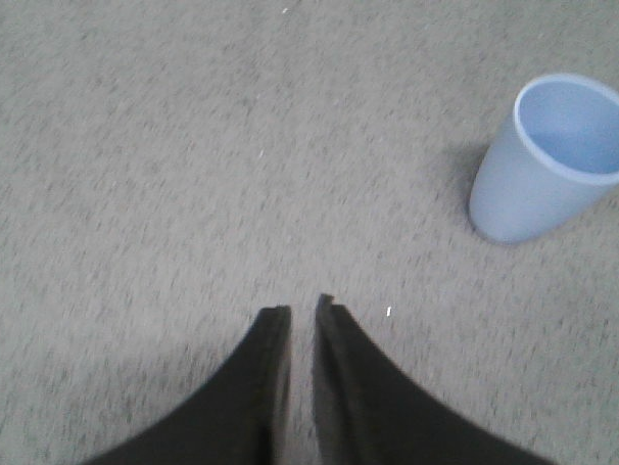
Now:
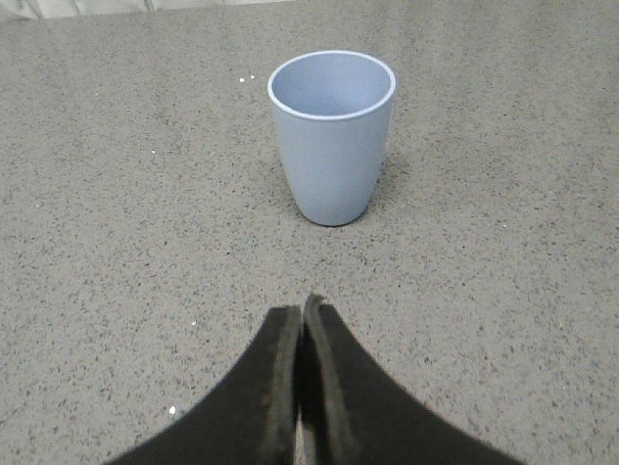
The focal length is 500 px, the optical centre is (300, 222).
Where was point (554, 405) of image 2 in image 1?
hidden
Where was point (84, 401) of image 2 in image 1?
out of view
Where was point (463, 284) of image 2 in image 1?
hidden
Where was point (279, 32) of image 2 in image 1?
out of view
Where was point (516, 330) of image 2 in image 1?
hidden
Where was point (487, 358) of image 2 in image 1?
hidden
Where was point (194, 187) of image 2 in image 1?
[51, 224]
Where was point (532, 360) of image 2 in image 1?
hidden
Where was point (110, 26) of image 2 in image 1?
out of view
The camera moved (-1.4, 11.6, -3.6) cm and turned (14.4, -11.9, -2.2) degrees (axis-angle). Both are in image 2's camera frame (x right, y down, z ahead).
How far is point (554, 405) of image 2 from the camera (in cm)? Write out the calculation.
Same point in image 1: hidden, so can't triangulate
Estimated depth ≈ 26.9 cm
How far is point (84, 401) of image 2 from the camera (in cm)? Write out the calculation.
Same point in image 1: out of view, so can't triangulate
Estimated depth ≈ 28.6 cm
